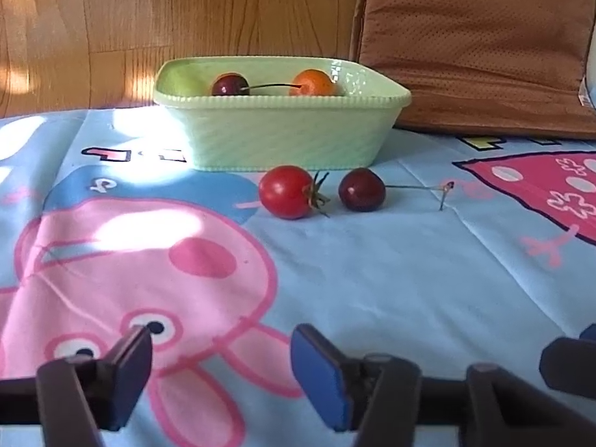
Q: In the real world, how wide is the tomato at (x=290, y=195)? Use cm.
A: 3.1 cm
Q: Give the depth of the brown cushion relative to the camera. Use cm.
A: 47.4 cm
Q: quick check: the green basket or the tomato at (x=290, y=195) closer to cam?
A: the tomato
